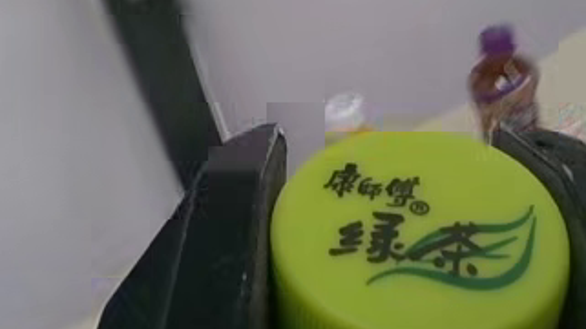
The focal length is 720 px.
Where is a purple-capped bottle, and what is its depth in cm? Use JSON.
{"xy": [501, 83], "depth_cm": 60.9}
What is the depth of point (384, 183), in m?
0.079
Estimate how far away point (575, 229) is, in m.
0.072
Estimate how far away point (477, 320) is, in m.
0.064
